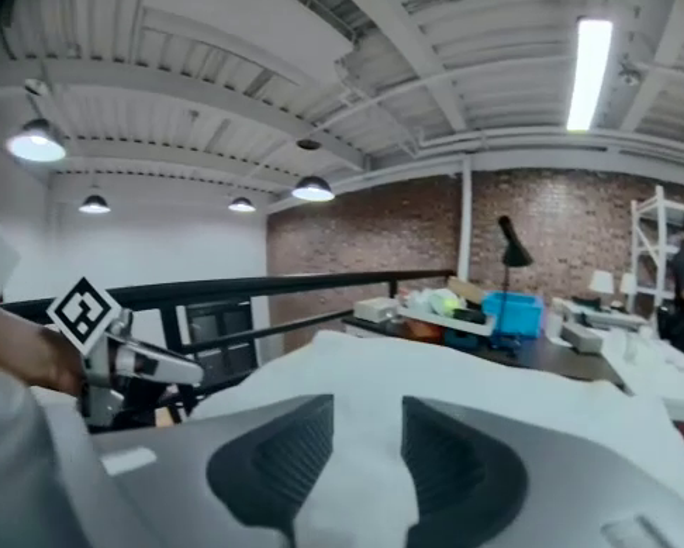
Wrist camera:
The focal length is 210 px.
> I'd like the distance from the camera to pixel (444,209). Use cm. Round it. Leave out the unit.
282
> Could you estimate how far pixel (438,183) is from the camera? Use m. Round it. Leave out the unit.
2.86
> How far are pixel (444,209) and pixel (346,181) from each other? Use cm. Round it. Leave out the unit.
189
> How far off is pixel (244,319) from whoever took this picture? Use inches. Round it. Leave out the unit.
254
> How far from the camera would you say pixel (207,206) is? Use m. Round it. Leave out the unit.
5.18
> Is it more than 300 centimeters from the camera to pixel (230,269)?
yep
